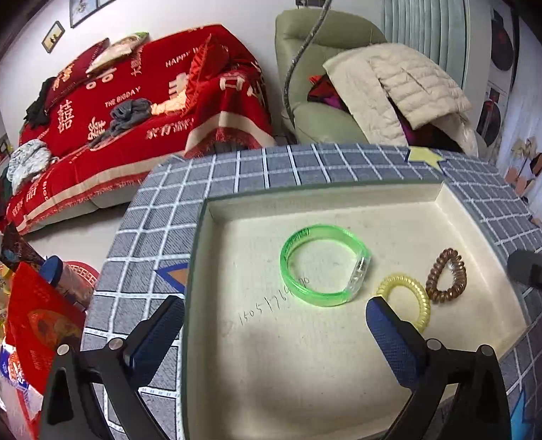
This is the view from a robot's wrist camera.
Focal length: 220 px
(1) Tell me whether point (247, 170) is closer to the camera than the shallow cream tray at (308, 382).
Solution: no
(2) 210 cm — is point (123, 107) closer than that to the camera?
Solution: yes
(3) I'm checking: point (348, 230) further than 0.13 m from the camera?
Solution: yes
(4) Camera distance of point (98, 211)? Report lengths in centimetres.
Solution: 114.9 cm
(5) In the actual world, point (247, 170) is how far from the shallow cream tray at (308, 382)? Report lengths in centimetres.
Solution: 26.6 cm
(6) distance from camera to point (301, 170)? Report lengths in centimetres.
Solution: 29.4 cm
